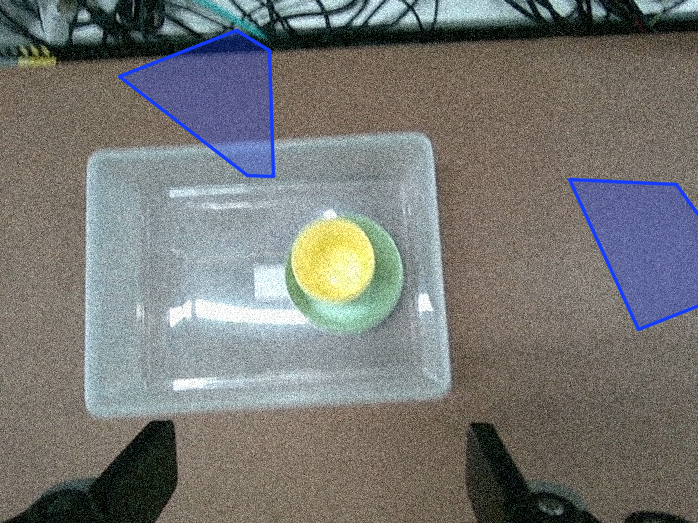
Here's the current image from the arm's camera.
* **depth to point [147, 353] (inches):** 21.0
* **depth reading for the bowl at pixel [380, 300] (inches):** 19.1
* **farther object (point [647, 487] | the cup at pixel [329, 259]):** point [647, 487]
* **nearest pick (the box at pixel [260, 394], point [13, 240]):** box at pixel [260, 394]
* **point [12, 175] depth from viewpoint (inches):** 21.9
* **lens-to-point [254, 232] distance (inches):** 21.7
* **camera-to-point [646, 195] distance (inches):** 21.9
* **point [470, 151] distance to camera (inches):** 22.1
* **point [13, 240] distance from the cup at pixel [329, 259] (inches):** 14.6
